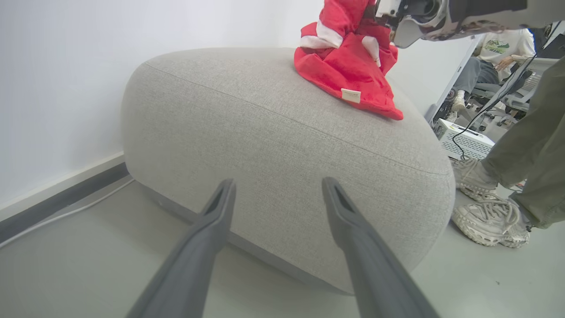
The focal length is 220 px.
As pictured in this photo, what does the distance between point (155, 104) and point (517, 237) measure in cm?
103.8

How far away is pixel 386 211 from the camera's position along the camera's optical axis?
231 mm

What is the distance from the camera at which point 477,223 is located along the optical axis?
666 millimetres

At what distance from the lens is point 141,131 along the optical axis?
0.32 meters

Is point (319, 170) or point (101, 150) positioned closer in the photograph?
point (319, 170)

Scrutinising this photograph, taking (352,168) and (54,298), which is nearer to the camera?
(352,168)

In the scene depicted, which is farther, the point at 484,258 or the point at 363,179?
the point at 484,258

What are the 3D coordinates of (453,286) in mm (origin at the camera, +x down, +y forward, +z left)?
(303, 527, -432)

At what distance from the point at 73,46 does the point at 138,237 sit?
15.76 inches

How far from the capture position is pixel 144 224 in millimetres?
508

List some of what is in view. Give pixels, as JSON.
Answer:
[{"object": "seat", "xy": [273, 123]}, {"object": "clothing", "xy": [349, 66]}]

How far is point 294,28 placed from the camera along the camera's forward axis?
3.753ft

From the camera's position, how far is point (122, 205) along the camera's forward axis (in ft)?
1.75

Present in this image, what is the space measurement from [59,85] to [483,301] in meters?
1.04

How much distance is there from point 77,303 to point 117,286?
0.202 feet

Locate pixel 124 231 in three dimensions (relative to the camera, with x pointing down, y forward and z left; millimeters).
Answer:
(146, 479, 366)

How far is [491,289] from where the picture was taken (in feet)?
1.75

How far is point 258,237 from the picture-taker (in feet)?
0.99
